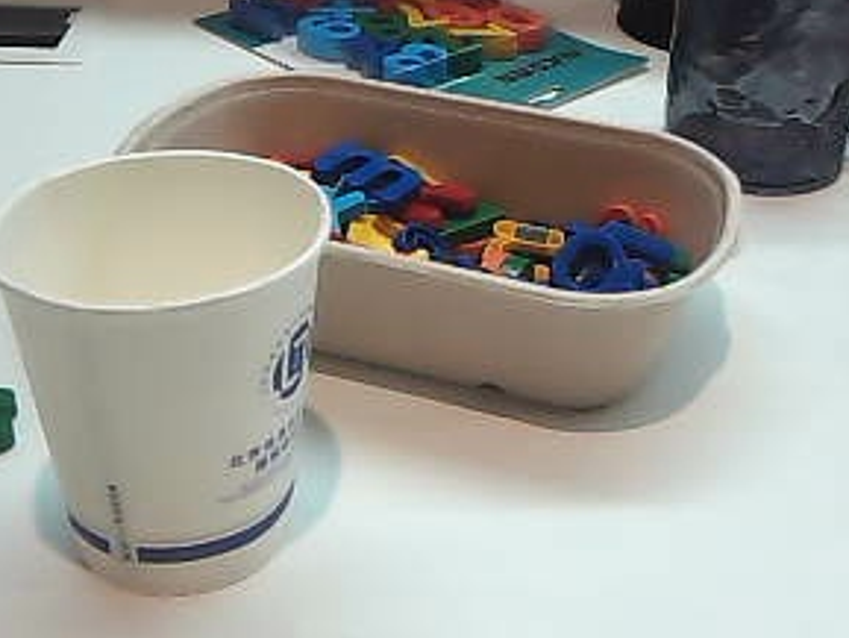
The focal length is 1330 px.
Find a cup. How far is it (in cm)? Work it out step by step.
Pixel: (151, 271)
Edges: (109, 576), (168, 151)
Apparent span = √((168 − 109)² + (576 − 151)²) = 429 px
Actual span ≈ 10.1 cm
Depth = focal length × actual span ÷ apparent span = 1330 × 10.1 ÷ 429 = 31.3 cm
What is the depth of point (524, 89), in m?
0.59
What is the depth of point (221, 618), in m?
0.31
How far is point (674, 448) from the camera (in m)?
0.37
